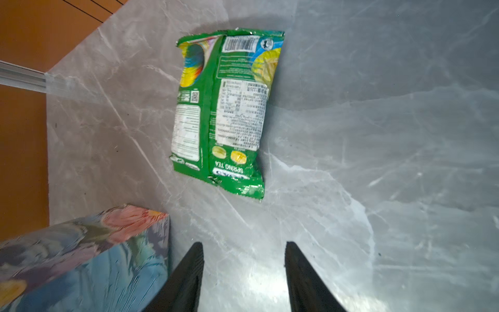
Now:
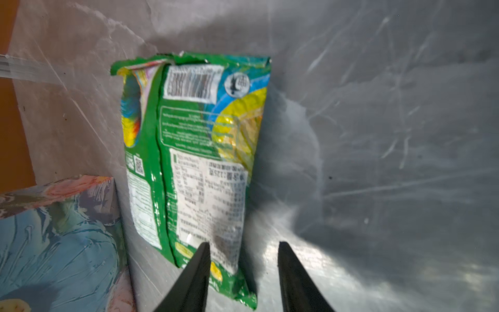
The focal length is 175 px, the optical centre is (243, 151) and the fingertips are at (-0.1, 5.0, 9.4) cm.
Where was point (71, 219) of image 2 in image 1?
[142, 253]
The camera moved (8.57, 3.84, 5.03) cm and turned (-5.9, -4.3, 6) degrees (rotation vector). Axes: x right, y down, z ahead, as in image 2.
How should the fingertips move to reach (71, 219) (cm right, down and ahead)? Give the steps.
In image 1: (142, 253)
Lens distortion: small
With the camera's turn undone = (142, 253) rotated by (5.9, 4.3, -6) degrees = (173, 235)
Parallax in x = 173 - 71 = 102 px
Pixels from centre = 173 - 243 = -70 px
Depth = (focal length · move right - pixels from centre · move ahead) / parallax = (175 · 8.57 - (-70) · 5.03) / 102 = (1499.75 - (-352.1)) / 102 = 1851.85 / 102 = 18.2 cm
Right of the camera ≈ -17.9 cm
Down from the camera ≈ 6.6 cm
From the fingertips = (right, down, depth) - fingertips = (-17.9, 6.6, 18.2) - (-0.1, 5.0, 9.4) = (-17.8, 1.6, 8.8) cm
Is that point where the fingertips would close? no
